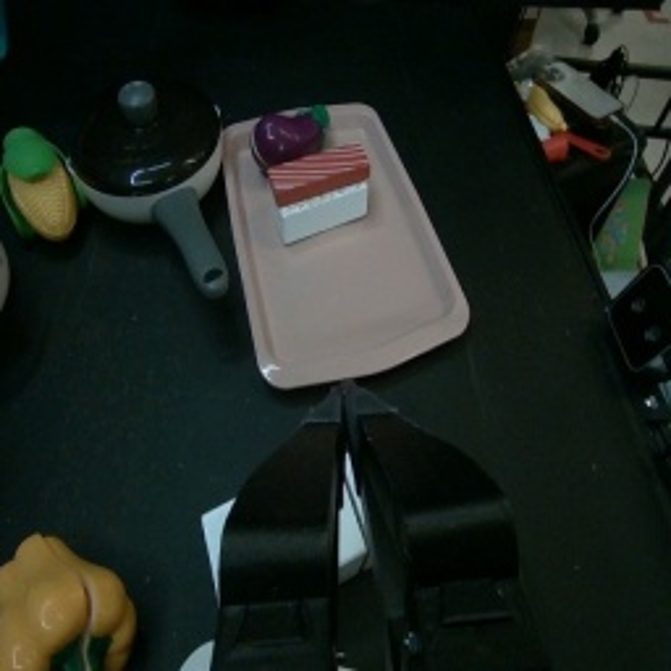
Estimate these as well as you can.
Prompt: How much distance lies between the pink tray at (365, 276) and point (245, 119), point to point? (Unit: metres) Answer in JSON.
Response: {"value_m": 0.189}

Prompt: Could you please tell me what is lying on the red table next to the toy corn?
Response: The table is actually black rather than red, and a lidded toy pan sits next to the corn.

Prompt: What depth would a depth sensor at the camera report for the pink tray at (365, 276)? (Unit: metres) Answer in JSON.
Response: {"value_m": 0.315}

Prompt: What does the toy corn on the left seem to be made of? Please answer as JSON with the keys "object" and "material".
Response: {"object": "toy corn", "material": "plastic"}

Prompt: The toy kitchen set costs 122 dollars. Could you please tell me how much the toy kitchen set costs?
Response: The toy kitchen set costs 122 dollars.

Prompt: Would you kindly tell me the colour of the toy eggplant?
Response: The toy eggplant is purple with a green top.

